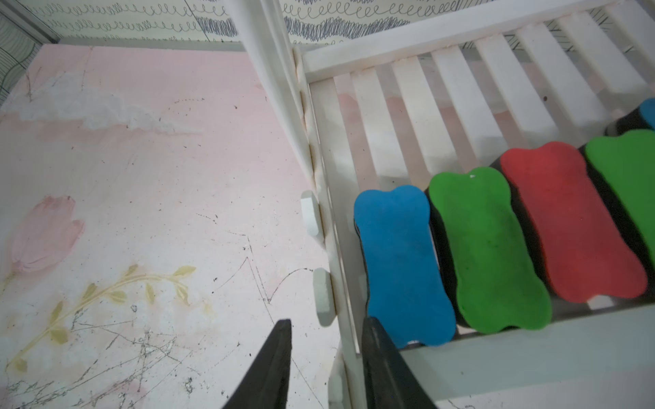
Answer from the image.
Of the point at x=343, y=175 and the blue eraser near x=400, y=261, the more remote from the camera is the point at x=343, y=175.
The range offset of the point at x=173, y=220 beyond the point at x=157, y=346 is 2 in.
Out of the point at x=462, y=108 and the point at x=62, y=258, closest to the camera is the point at x=462, y=108.
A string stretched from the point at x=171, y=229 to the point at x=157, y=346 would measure 5 in.
